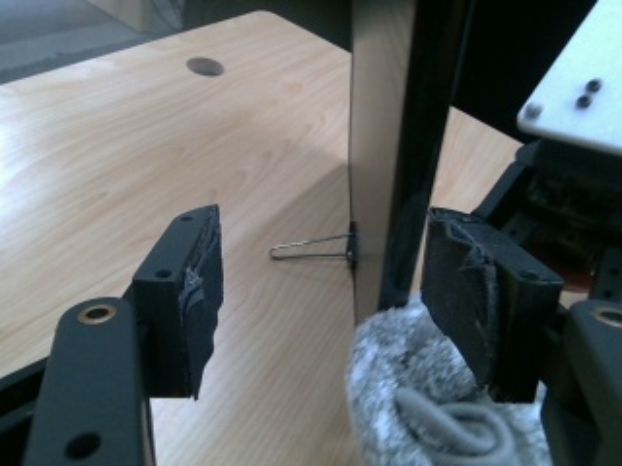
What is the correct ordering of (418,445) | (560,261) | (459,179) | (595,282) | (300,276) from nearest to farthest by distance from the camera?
(418,445), (595,282), (560,261), (300,276), (459,179)

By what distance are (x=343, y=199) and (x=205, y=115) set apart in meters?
0.18

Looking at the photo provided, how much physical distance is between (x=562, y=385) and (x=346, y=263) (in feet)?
1.00

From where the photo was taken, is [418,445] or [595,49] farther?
[595,49]

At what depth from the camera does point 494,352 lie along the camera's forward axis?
81 mm

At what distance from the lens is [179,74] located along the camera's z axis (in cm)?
51.0

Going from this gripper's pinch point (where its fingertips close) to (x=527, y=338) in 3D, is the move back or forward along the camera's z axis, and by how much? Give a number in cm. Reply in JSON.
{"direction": "back", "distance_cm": 3.4}

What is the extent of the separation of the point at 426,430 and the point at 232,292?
0.21 meters

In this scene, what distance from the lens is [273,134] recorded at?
47.8 centimetres

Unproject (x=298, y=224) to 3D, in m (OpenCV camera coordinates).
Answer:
(-0.013, -0.008, 0.393)

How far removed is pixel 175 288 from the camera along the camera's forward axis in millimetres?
71

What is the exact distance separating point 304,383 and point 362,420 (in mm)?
152

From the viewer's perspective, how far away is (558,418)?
0.231 feet

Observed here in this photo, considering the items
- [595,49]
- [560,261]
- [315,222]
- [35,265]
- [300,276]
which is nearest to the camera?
[595,49]

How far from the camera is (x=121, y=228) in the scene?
332 millimetres

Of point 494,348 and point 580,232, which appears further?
point 580,232

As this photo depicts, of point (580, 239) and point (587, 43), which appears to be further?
point (580, 239)

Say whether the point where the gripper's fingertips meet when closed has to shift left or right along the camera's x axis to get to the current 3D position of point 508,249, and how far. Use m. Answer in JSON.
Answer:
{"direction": "right", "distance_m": 0.037}

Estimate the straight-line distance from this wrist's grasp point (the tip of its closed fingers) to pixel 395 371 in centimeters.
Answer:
6.8

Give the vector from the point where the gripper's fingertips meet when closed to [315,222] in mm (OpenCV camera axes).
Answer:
(2, -12, 288)

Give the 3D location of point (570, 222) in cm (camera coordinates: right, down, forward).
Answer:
(11.3, -0.5, 19.2)

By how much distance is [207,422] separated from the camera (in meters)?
0.25

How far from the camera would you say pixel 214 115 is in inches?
18.58

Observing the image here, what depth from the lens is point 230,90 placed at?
517 millimetres

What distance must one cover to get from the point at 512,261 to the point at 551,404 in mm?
25

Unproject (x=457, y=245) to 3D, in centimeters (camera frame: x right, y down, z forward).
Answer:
(3.1, 0.3, 9.3)

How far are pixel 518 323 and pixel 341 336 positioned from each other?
0.25 m
